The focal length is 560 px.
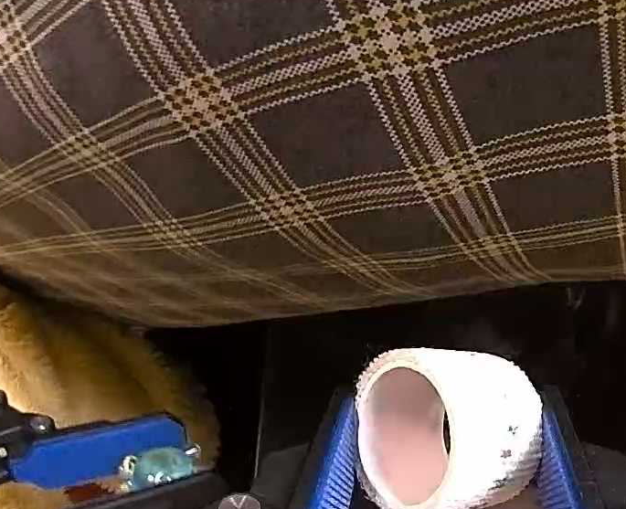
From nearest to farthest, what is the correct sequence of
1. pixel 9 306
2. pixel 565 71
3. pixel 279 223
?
pixel 565 71 → pixel 279 223 → pixel 9 306

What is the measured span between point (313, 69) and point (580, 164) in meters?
0.058

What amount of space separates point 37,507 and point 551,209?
26.6cm

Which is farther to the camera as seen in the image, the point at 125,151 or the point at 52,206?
the point at 52,206

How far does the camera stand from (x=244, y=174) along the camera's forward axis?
5.13 inches

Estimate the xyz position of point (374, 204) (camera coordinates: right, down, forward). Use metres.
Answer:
(0.015, -0.012, 0.134)

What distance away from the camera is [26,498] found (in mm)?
236

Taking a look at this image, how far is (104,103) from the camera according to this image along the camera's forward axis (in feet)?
0.375

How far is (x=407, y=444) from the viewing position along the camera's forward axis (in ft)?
0.331

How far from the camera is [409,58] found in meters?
0.090

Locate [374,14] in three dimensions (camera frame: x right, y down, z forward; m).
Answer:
(0.008, -0.038, 0.083)

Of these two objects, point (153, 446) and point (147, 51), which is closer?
point (147, 51)

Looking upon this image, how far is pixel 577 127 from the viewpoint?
9.7cm

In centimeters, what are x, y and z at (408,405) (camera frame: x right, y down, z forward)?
(1.7, 2.9, 10.3)

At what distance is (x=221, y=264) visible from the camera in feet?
0.608

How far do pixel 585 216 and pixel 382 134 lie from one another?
0.182ft

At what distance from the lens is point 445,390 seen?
3.54 inches

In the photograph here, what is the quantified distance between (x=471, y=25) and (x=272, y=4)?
0.105 ft

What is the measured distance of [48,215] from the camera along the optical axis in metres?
0.173

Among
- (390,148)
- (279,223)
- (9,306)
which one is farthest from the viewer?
(9,306)

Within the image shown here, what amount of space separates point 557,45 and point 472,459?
0.230 ft

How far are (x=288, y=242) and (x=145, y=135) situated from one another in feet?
0.181

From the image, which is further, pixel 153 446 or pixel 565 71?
pixel 153 446
